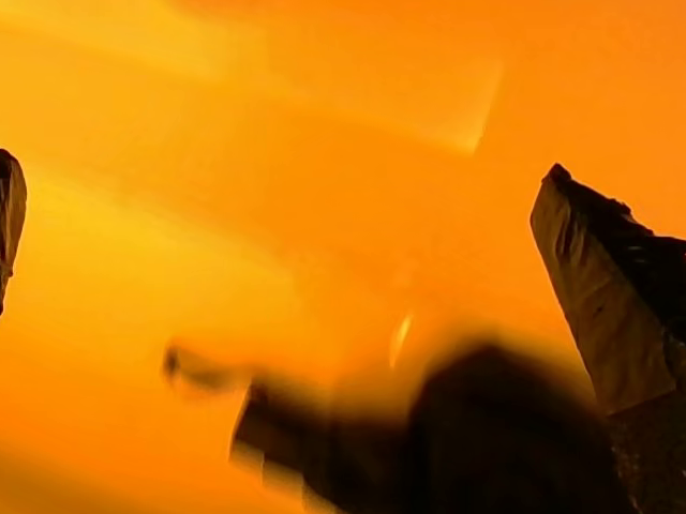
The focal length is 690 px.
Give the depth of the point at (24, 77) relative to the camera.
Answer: 282 mm
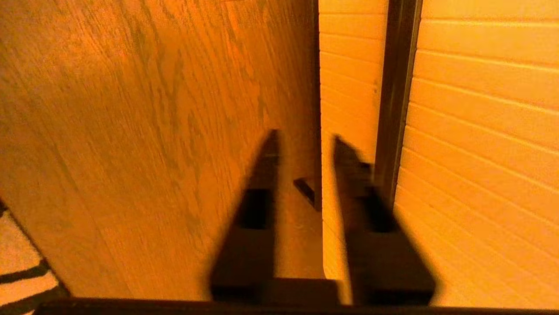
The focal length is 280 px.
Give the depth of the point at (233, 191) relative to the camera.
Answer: 527 mm
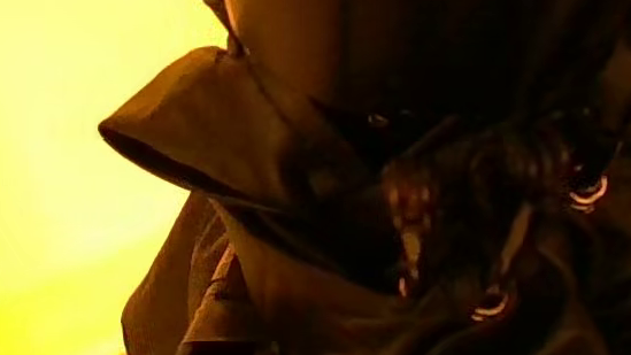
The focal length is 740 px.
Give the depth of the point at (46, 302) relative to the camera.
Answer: 379 mm
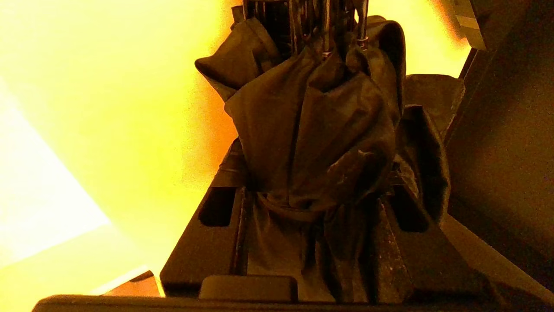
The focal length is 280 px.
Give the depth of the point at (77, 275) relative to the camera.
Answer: 274 mm
